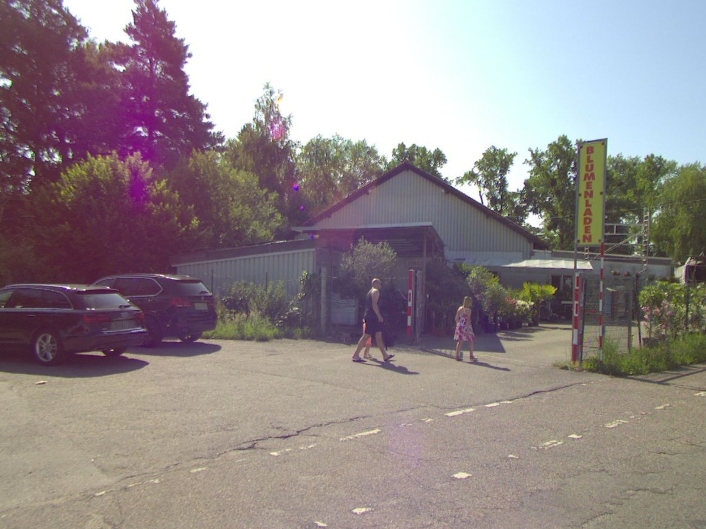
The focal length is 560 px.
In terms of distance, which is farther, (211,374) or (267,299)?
(267,299)

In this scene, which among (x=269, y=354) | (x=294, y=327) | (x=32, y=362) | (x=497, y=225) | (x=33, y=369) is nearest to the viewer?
(x=33, y=369)

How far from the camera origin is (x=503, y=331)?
1989 centimetres

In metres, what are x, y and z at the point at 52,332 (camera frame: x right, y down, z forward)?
(-5.48, 1.20, 10.00)

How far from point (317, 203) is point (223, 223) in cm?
1718

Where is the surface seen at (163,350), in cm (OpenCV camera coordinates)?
(-434, 189, 1262)

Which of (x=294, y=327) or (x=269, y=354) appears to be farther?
(x=294, y=327)

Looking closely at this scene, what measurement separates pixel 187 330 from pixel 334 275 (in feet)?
31.5

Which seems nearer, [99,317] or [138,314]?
[99,317]

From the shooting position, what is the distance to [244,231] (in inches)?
966

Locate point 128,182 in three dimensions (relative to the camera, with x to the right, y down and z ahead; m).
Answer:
(-7.78, -2.73, 19.20)

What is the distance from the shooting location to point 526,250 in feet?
104

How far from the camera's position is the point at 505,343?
15.7 m

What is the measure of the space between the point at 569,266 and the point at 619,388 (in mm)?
19714

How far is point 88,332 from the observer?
988cm

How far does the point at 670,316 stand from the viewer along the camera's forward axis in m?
15.3

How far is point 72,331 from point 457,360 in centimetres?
776

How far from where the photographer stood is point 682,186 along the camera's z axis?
4906cm

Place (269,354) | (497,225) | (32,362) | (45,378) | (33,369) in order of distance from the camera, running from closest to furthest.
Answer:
(45,378) → (33,369) → (32,362) → (269,354) → (497,225)

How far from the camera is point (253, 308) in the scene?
17.2 metres

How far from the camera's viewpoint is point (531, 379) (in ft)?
32.3

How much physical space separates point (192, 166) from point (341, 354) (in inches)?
569

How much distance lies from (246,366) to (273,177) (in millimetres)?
31500
